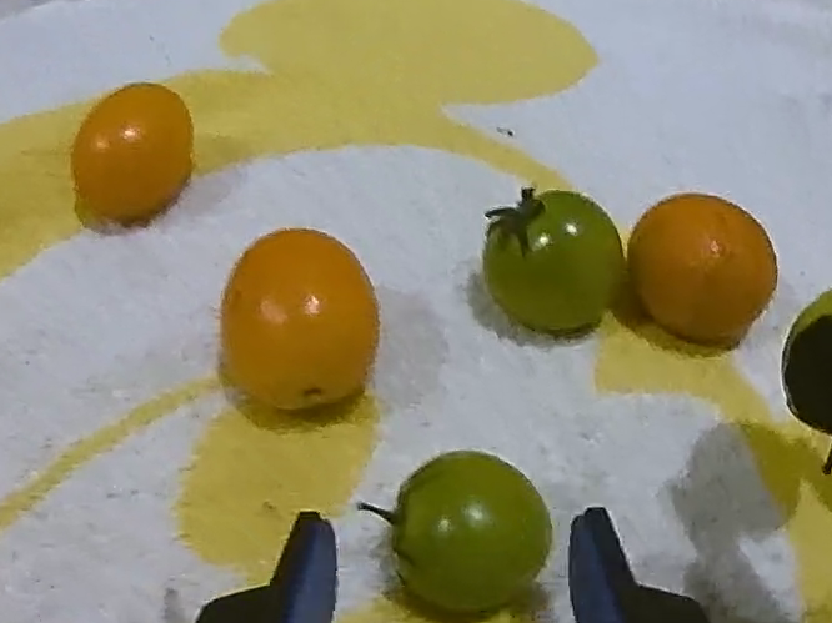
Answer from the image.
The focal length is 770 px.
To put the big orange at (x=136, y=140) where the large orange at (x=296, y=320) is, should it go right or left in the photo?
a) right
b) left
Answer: a
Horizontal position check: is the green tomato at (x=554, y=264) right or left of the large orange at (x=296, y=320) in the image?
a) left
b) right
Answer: b
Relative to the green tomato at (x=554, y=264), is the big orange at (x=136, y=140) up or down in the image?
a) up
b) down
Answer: a
